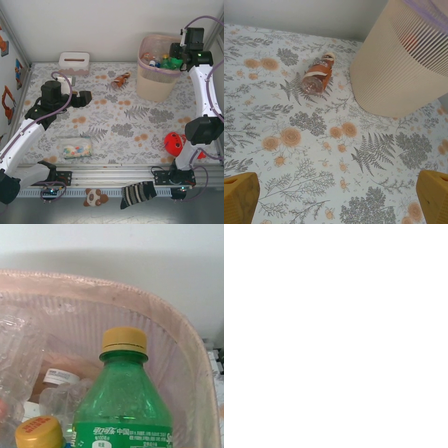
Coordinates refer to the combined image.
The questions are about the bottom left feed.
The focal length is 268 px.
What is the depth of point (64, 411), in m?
0.271
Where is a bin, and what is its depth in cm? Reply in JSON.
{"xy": [49, 281], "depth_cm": 20.9}
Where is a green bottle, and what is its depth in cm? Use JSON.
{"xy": [123, 427], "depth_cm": 14.5}
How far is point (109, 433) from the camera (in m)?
0.144
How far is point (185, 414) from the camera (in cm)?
17.8
